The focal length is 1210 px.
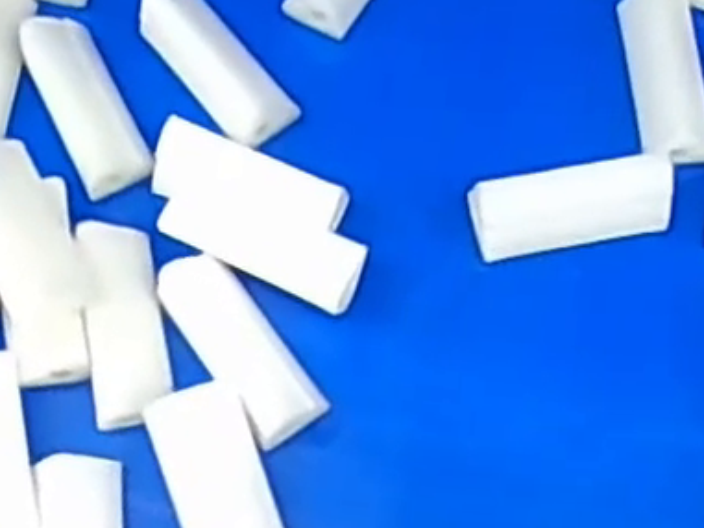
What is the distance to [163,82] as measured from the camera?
306 mm

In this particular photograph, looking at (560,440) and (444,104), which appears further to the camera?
(444,104)

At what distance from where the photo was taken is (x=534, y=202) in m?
0.28

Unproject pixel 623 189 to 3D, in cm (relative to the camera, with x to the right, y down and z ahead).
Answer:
(6.4, -1.8, 28.6)

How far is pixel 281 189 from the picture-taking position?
279mm

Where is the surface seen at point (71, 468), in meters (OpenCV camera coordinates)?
(-0.061, 0.044, 0.260)

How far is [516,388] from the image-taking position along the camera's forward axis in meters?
0.28

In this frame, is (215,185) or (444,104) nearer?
(215,185)

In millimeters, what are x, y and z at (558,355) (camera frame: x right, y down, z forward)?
(48, 21, 281)

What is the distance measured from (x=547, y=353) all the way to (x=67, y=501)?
11.3 centimetres

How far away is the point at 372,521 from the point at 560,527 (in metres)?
0.04

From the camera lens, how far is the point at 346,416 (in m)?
0.27

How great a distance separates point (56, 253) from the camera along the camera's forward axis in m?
0.27

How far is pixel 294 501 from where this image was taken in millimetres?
267

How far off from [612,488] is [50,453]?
4.89 inches

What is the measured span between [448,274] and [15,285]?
0.10 m

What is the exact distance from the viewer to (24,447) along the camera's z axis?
0.26 metres

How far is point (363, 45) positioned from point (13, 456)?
5.34 inches

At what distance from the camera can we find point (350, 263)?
273 millimetres

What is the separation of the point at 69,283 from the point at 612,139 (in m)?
0.14

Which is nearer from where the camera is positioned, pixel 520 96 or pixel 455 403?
pixel 455 403
